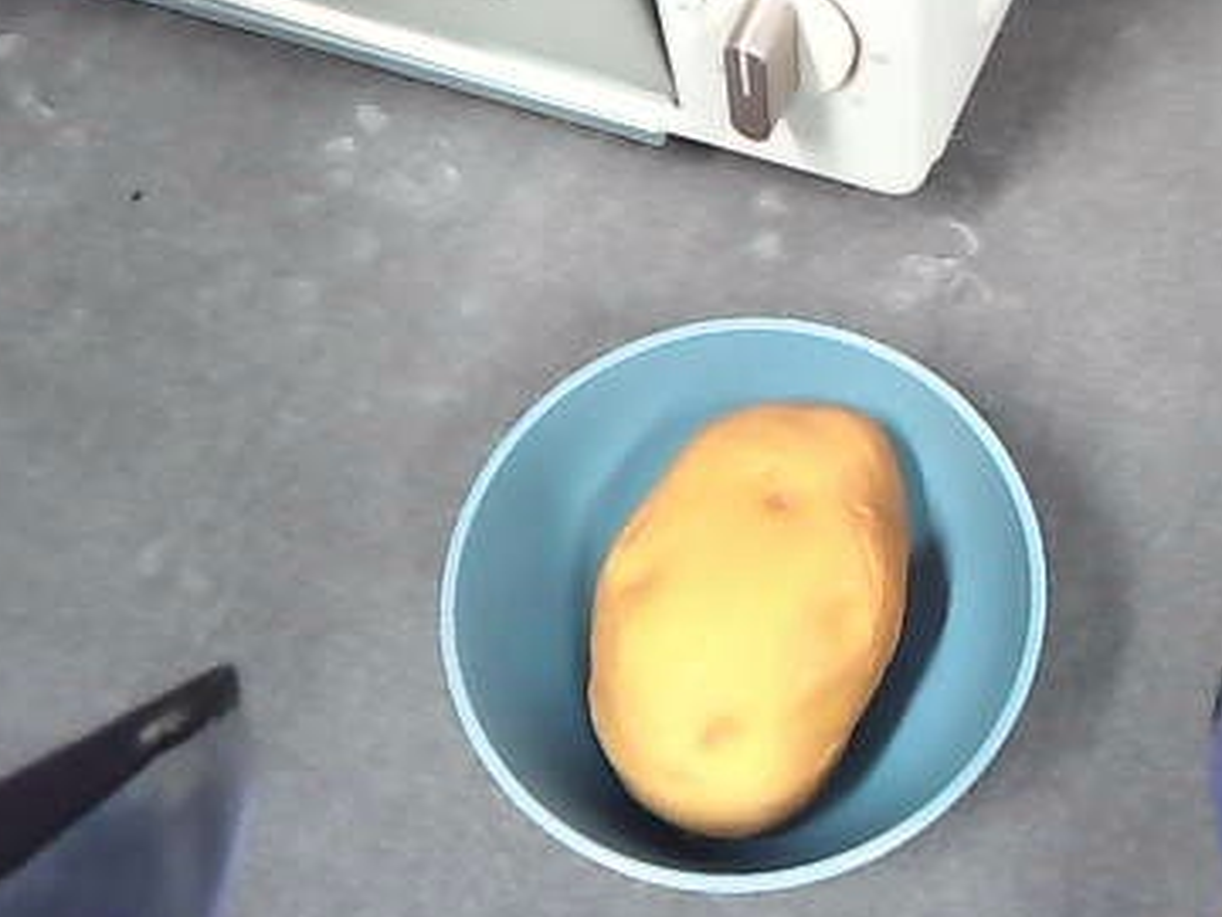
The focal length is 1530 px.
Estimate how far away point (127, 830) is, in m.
0.093
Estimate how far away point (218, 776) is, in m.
0.108
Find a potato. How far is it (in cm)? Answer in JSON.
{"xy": [755, 579], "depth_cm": 30.3}
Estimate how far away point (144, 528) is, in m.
0.387
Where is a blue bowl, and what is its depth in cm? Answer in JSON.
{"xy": [582, 460], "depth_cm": 34.4}
